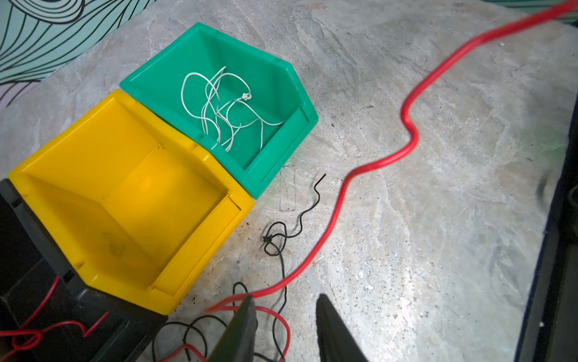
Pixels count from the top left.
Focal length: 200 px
### distance from camera to the green bin at [275, 87]?
The camera sees the green bin at [275, 87] at a depth of 236 mm.

### distance from camera to the surface at [322, 16]?
The camera sees the surface at [322, 16] at a depth of 365 mm.

### distance from camera to the surface at [131, 318]?
The camera sees the surface at [131, 318] at a depth of 157 mm.

